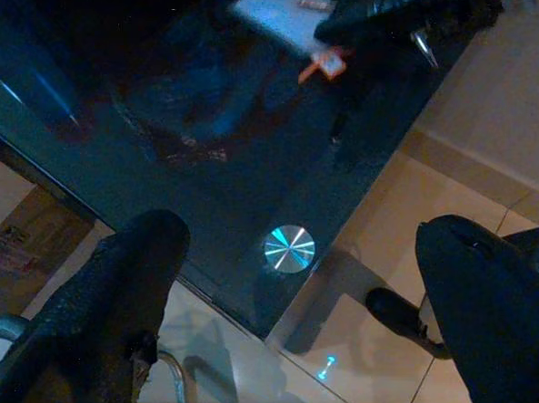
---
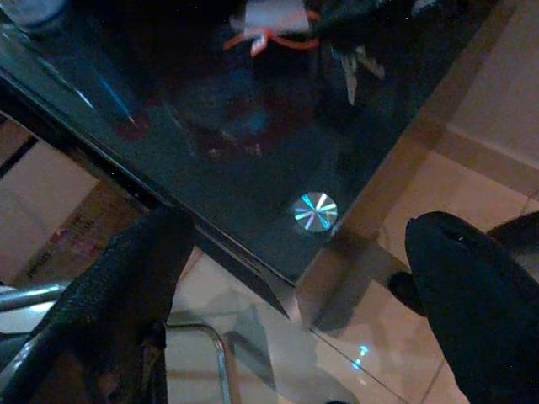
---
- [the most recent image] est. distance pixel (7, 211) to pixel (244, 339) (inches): 20.7
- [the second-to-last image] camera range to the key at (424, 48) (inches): 9.2
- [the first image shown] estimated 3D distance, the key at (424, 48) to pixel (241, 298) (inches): 7.6
